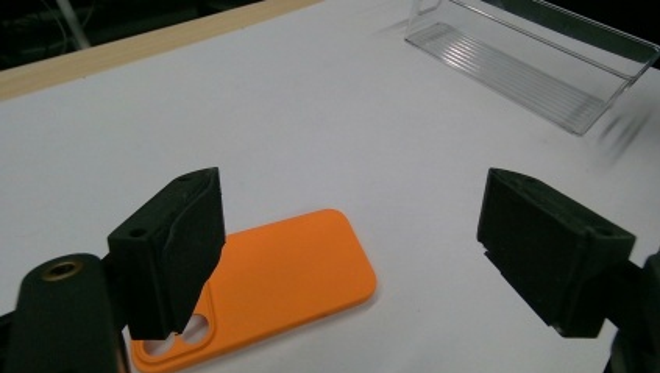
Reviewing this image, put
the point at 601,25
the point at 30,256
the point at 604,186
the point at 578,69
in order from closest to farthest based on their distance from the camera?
the point at 30,256, the point at 604,186, the point at 601,25, the point at 578,69

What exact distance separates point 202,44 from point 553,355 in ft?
1.527

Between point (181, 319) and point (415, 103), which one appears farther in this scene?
point (415, 103)

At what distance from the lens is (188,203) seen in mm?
81

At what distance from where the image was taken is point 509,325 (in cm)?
22.8

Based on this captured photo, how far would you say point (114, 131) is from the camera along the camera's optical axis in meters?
0.311

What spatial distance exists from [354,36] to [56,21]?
171.0 centimetres

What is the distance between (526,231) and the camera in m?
0.083

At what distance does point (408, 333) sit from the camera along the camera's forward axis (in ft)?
0.716

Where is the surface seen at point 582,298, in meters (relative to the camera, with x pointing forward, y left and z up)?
(0.070, -0.053, -0.024)

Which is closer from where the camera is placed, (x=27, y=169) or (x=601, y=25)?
(x=27, y=169)

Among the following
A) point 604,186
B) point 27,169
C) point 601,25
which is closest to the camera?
point 27,169

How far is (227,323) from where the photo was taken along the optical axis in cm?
20.4

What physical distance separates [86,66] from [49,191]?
0.716ft

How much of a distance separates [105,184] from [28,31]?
1.804 m

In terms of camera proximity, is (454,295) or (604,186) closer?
(454,295)

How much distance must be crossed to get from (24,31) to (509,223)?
2084mm

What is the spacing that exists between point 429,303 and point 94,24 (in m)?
2.006

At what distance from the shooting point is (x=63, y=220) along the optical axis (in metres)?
0.248

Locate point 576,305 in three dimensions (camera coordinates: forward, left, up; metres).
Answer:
(0.071, -0.052, -0.025)

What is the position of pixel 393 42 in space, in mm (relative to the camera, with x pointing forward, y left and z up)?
(465, -88, 198)

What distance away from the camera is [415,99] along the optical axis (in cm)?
38.5

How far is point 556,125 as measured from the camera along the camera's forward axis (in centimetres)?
37.7
